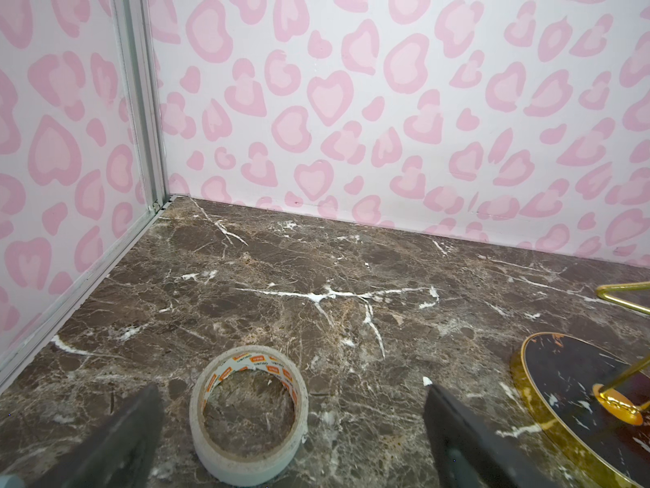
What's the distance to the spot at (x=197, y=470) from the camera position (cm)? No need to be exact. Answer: about 18cm
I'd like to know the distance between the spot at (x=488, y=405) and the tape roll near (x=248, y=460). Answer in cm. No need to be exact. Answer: about 23cm
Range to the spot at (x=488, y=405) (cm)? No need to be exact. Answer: about 29cm
